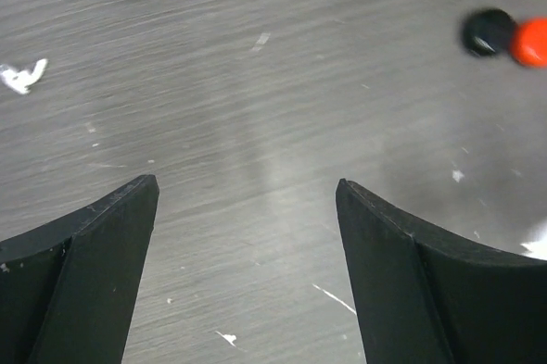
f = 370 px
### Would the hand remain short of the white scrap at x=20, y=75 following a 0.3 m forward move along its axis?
No.

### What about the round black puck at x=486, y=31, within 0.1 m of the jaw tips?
No.

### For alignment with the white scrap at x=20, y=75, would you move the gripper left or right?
Confirmed: left.

